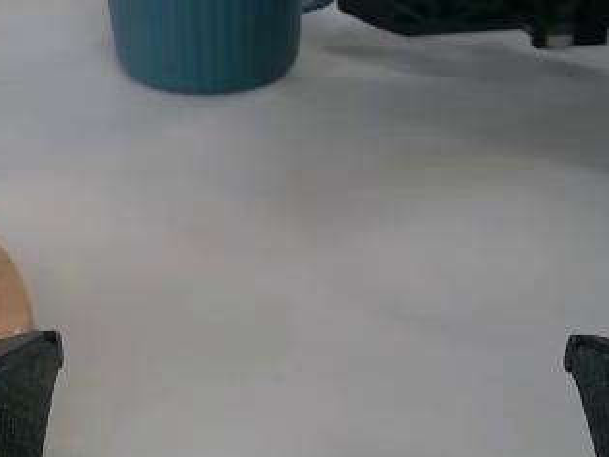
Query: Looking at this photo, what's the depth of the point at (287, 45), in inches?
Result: 11.4 inches
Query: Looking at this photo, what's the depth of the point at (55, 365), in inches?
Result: 3.9 inches
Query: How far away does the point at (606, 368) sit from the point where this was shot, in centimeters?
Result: 9.7 centimeters
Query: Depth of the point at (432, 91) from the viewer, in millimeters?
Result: 292 millimeters
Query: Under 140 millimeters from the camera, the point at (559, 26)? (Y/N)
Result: N
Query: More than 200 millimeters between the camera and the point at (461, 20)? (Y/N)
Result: Y
